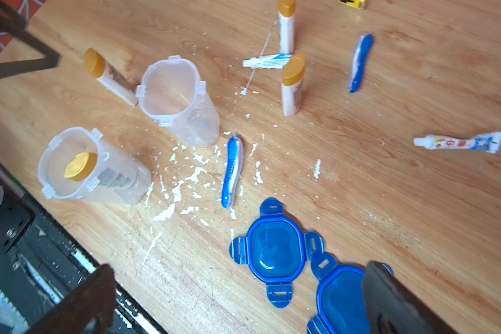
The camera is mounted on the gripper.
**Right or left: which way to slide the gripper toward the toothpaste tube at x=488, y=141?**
right

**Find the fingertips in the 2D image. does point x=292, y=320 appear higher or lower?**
lower

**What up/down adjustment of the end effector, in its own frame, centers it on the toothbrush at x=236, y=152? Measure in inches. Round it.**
5 inches down

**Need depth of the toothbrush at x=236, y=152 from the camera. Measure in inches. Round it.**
16 inches

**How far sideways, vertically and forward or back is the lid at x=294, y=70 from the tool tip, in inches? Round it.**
3 inches to the right; 0 inches up; 10 inches forward

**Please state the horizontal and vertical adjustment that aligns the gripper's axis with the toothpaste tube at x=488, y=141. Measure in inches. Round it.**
13 inches to the right; 3 inches down

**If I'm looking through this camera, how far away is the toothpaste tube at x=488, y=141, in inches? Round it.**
14 inches

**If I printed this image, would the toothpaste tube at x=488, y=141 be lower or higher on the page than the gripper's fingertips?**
higher

